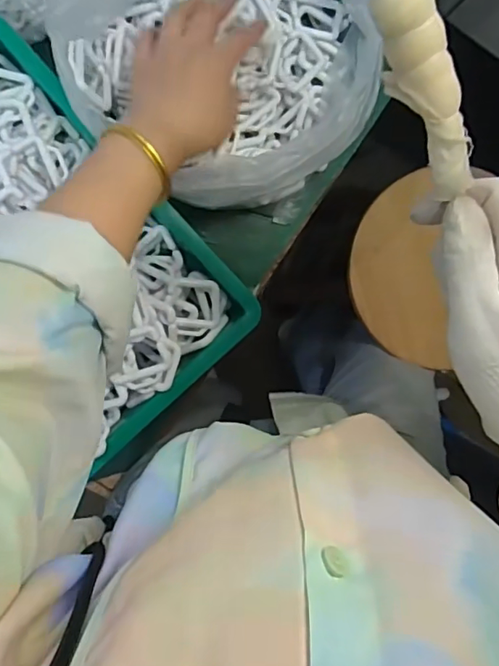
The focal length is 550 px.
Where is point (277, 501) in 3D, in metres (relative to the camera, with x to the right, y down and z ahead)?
(0.012, 0.072, 0.239)

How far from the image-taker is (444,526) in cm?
23.2

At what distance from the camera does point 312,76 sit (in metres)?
0.500

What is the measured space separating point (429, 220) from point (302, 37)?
0.996ft

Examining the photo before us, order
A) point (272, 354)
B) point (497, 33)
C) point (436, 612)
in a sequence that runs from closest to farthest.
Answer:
point (436, 612) → point (497, 33) → point (272, 354)

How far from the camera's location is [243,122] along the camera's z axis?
491mm

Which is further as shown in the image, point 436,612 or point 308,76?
point 308,76

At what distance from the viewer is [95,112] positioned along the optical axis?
0.432 m

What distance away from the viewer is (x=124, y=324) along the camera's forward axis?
320mm

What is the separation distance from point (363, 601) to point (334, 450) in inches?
3.05

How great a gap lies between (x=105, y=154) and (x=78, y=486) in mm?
205

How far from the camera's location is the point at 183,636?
18.4 cm

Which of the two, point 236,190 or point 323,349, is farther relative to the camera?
point 323,349

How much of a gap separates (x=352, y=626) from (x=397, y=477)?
0.072 m

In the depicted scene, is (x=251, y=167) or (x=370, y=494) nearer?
(x=370, y=494)

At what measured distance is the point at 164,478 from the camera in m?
0.325

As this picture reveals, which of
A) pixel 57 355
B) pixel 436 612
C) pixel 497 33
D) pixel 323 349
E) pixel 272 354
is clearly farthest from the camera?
pixel 272 354

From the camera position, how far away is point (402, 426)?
2.160 feet

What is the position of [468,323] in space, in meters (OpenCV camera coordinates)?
(0.104, -0.005, 0.264)

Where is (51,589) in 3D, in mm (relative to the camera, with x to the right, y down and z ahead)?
(-81, 104, 224)

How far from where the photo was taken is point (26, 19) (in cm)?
46.7

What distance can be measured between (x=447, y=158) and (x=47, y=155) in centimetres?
33.4
